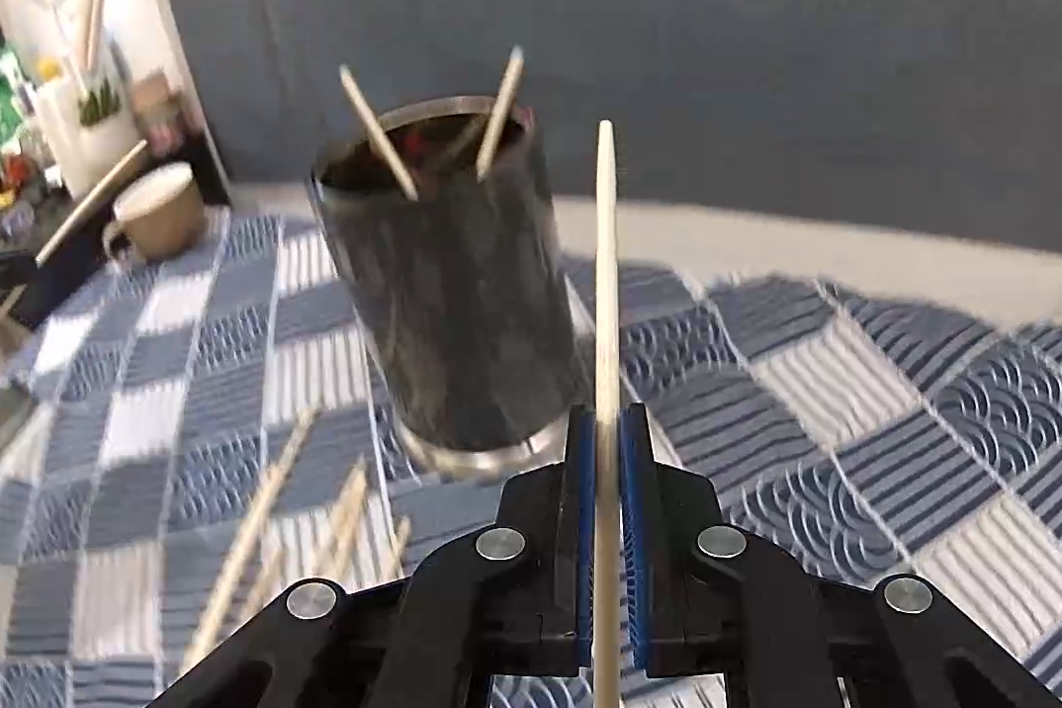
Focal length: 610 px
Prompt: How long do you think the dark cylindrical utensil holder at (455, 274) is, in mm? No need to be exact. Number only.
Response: 193

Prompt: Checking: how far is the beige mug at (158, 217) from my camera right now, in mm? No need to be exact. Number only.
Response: 497

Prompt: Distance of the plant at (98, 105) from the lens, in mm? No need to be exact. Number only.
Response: 537

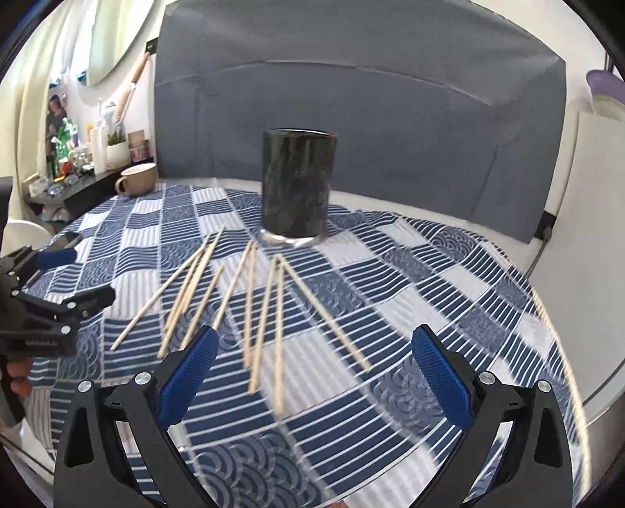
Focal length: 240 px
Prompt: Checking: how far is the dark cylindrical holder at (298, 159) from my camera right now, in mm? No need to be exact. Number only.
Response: 290

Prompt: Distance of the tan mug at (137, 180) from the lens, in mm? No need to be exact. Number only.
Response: 459

